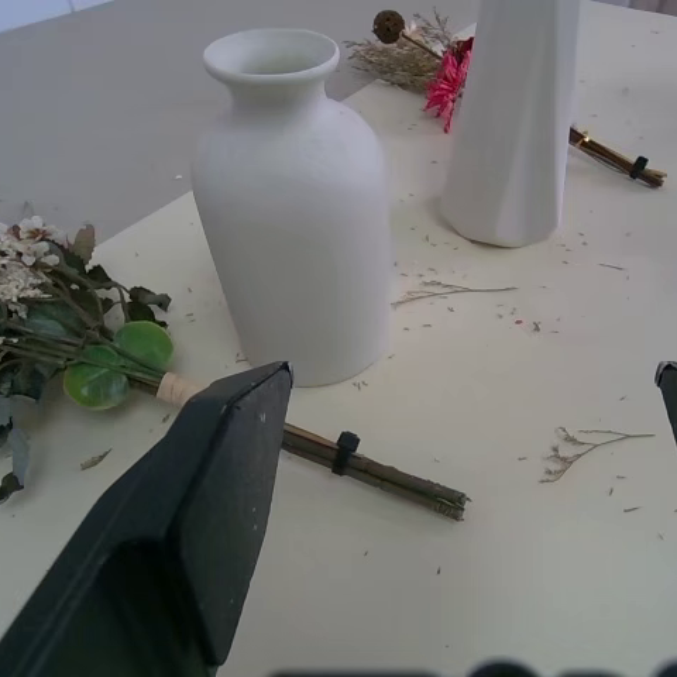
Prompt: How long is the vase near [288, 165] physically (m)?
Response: About 0.144 m.

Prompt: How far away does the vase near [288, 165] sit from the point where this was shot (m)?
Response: About 0.185 m.

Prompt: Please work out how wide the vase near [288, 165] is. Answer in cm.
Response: About 7.1 cm.

